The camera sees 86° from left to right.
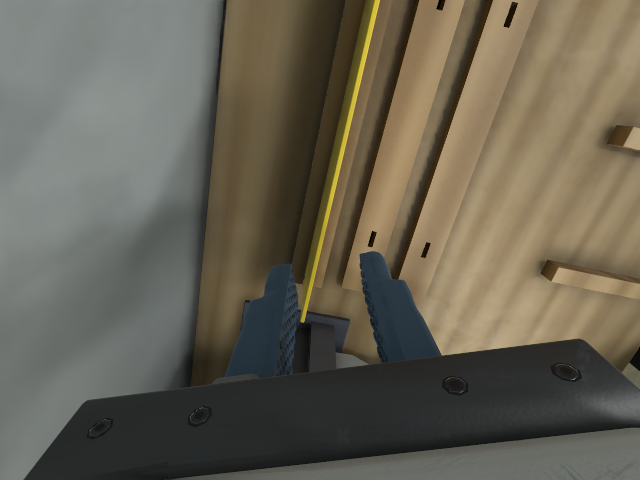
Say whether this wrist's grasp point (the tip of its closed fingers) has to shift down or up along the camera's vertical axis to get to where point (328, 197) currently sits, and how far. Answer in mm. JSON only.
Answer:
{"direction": "up", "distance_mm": 53}

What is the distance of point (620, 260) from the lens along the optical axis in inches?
16.49

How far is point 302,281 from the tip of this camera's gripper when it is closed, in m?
0.245

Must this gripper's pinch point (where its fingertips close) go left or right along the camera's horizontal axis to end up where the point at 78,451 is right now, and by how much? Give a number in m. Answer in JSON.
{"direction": "left", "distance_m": 0.050}

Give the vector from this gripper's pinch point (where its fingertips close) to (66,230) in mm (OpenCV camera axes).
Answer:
(-130, -22, 7)

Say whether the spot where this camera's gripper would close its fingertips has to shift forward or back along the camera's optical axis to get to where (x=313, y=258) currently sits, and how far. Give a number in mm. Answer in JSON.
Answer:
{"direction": "forward", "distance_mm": 156}

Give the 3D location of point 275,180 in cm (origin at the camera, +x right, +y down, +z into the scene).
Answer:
(-5.0, -6.7, 38.4)

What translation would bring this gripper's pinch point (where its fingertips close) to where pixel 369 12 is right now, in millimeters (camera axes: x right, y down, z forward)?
(32, -183, 85)

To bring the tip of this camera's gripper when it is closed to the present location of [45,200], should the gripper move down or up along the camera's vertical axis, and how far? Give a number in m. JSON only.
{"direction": "up", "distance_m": 0.035}

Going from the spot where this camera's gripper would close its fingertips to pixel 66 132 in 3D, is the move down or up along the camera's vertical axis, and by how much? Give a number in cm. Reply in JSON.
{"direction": "up", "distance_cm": 6.7}

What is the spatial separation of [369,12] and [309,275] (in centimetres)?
21.9

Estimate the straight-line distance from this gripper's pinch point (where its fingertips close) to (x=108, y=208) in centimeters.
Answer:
14.1

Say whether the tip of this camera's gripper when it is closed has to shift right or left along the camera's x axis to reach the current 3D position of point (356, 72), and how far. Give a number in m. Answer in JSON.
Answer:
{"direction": "right", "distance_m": 0.024}

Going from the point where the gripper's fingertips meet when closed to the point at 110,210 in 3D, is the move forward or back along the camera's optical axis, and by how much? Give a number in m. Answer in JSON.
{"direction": "forward", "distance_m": 0.043}

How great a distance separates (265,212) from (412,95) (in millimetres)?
200

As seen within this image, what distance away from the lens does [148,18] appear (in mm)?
205

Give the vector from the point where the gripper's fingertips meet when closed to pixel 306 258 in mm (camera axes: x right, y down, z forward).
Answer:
(-19, 4, 230)

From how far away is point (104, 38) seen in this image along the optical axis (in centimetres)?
17.0

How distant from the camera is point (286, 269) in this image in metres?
0.154

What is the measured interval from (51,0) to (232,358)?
0.156 metres
